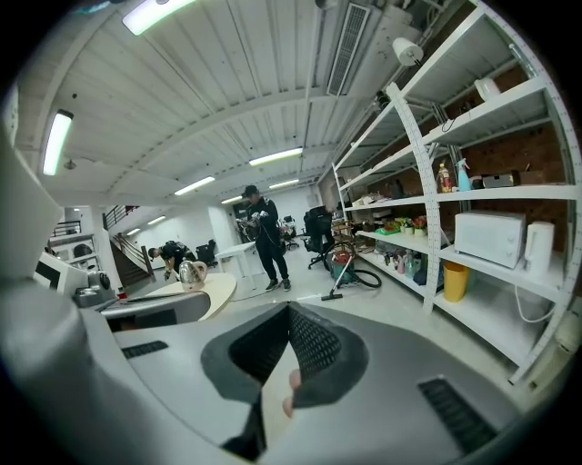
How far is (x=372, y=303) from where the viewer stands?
1305mm

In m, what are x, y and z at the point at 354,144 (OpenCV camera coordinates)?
(0.883, -1.264, 1.581)

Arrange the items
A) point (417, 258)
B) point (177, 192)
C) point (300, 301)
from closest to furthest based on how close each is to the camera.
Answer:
point (417, 258) < point (300, 301) < point (177, 192)

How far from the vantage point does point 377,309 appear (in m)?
1.198

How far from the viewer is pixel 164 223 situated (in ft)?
15.702

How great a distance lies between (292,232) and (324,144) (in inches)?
121.15

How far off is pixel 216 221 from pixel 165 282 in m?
3.071

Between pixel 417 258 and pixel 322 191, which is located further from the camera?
pixel 322 191

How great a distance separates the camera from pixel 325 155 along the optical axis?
164.35 inches

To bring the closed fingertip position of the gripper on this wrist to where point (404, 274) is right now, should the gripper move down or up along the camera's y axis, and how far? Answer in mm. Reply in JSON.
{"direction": "down", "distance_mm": 382}

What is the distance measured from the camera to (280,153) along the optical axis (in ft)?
8.959

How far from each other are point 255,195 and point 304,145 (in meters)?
2.526

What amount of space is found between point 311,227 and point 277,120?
2083 mm

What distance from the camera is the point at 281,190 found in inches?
217.06

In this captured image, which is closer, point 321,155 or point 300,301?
point 300,301

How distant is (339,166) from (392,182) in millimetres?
1355

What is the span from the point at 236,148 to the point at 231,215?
3.633 m

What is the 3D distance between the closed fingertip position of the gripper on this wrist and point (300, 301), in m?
1.798

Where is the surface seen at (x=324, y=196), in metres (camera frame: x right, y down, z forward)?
(1.430, -1.673, 5.496)

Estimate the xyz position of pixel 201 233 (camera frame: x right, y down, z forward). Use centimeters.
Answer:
(-358.5, -12.3, 504.0)

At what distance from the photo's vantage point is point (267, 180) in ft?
17.576

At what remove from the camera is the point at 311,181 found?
544.8cm

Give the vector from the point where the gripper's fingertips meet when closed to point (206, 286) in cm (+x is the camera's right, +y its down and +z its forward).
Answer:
(-58.3, 30.2, 75.9)

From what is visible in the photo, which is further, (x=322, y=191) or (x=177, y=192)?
(x=322, y=191)

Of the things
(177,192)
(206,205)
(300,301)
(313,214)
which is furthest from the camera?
(206,205)

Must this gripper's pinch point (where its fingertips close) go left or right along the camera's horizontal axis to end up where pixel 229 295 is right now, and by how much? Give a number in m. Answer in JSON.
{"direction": "left", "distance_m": 0.314}

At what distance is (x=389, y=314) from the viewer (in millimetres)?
1065
